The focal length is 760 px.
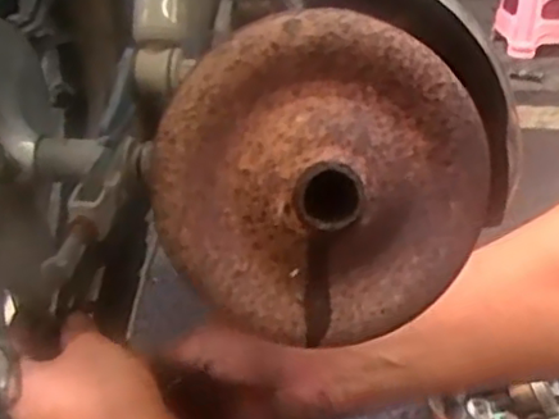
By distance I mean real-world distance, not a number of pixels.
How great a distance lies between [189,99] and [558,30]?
1.900 m

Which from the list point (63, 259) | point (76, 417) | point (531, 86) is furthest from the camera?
point (531, 86)

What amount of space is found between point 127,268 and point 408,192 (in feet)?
1.447

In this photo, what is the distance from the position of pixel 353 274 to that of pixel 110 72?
41.0 cm

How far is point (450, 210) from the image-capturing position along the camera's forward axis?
0.236 m

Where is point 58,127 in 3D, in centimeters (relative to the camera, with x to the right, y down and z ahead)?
(-16.9, -6.3, 56.7)

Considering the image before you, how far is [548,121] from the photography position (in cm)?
148.3

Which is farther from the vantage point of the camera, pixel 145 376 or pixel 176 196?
pixel 145 376

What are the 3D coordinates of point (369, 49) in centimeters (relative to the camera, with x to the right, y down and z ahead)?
(2.6, -4.7, 22.3)

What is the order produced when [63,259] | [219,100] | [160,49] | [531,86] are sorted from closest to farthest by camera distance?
[219,100]
[63,259]
[160,49]
[531,86]

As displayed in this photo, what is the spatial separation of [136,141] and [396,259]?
0.658 ft

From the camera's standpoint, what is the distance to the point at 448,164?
233mm

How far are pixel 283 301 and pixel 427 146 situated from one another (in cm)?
6.5

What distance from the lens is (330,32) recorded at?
0.723ft

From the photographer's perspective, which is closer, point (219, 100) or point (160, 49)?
point (219, 100)

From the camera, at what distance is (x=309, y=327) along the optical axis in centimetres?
23.8

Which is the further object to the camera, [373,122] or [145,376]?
[145,376]

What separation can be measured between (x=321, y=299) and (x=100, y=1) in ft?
1.361

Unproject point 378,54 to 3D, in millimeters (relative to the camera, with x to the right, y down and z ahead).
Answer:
(29, -45, 223)

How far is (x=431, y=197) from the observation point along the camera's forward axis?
9.31 inches

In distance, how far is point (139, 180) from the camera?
392mm

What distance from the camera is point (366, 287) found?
0.239 m

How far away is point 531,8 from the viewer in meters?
1.921
